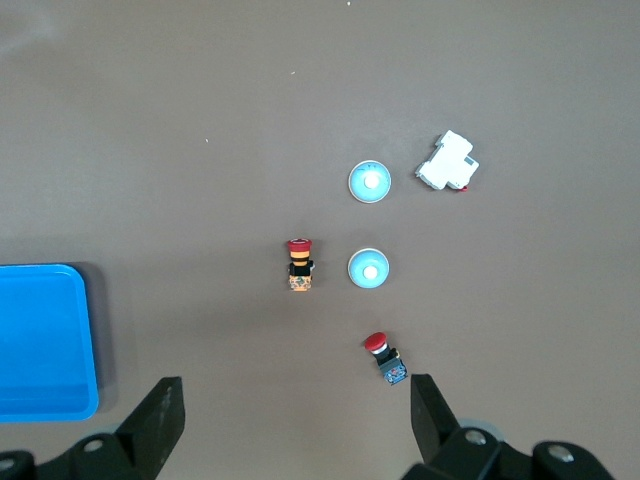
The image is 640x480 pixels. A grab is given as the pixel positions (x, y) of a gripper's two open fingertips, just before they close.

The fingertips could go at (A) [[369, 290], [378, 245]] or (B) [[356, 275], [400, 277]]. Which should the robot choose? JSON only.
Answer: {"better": "A", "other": "finger_hits_object"}

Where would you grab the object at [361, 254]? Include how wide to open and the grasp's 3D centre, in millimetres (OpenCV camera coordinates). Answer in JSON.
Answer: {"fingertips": [[344, 277], [392, 257]], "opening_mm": 80, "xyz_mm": [72, 40, 604]}

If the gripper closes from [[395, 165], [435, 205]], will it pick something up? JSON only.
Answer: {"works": false, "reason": "slips"}

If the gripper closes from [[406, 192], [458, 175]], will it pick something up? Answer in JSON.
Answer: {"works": false, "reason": "finger_hits_object"}

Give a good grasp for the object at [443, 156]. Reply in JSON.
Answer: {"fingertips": [[429, 138], [473, 177]]}

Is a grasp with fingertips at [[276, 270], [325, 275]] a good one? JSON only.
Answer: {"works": true}

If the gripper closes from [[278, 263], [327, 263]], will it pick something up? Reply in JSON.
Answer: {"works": true}

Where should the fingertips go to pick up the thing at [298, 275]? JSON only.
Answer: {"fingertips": [[284, 263], [320, 262]]}

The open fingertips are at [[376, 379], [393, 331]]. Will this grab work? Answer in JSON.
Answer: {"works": true}

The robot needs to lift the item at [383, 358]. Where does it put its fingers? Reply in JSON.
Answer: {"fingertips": [[371, 364], [402, 345]]}

